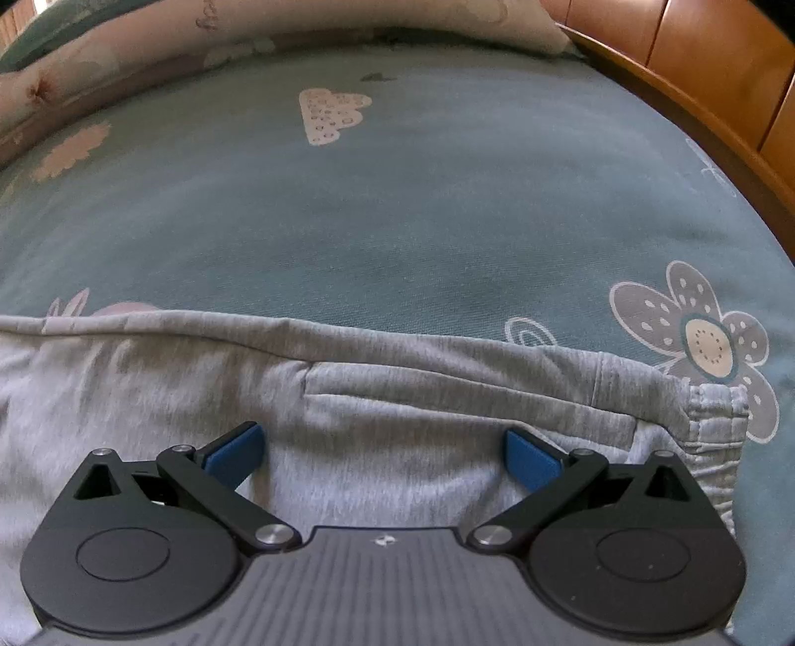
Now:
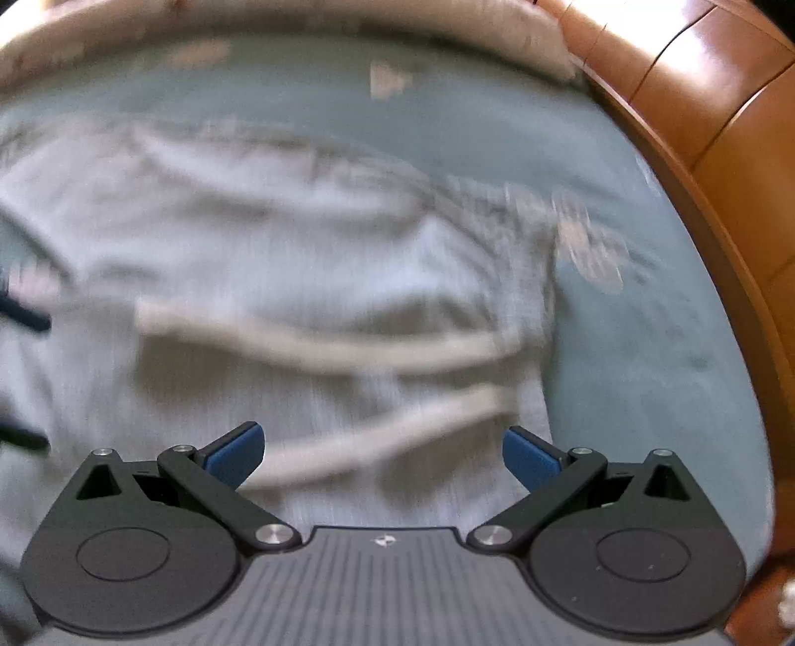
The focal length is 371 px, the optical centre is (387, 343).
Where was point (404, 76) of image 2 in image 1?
[351, 95]
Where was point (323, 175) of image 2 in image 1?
hidden
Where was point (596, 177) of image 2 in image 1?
[676, 199]
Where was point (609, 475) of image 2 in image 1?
on the gripper
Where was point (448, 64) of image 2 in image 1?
[408, 61]
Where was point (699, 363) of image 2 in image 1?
out of view
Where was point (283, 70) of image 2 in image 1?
[164, 141]
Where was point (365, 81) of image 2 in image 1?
[290, 121]
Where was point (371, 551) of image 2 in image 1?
on the gripper
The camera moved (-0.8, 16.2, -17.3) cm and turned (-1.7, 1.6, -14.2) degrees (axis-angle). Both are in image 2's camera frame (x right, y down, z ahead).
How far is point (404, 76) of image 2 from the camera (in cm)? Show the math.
In image 1: (351, 95)
Lens distortion: too large to triangulate
Depth ≈ 46.3 cm
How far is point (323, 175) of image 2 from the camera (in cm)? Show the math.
In image 1: hidden, so can't triangulate
Depth ≈ 30.9 cm
